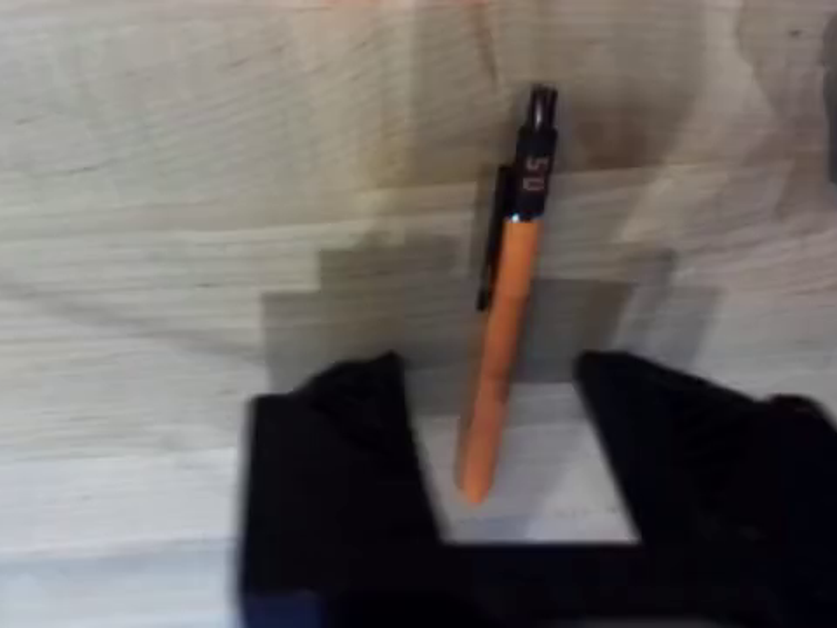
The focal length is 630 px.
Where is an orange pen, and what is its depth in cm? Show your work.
Position in the image: (520, 177)
Edges: (481, 289), (527, 297)
Size in the image = √((527 - 481)² + (297 - 289)²) = 47 px
Physical size ≈ 1.3 cm
Distance = focal length × physical size / size in the image = 630 × 1.3 / 47 = 17.4 cm
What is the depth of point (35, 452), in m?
0.221
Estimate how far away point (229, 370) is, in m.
0.205
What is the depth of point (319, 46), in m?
0.155
